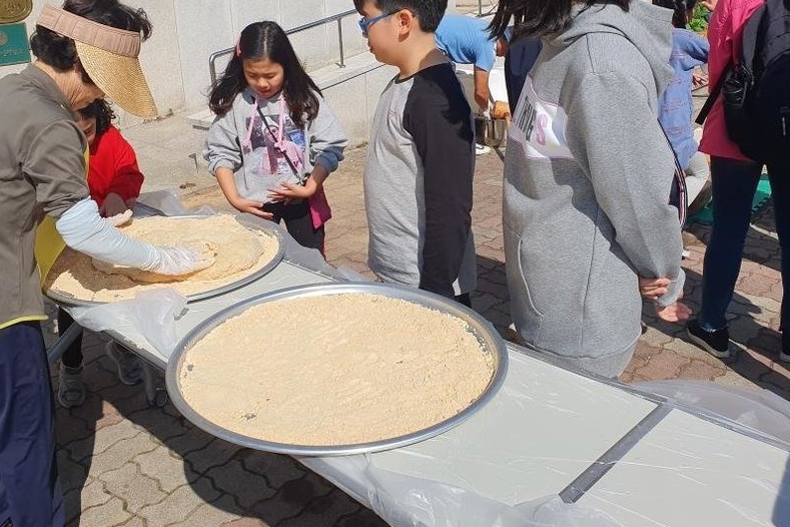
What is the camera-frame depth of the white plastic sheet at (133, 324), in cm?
195.4
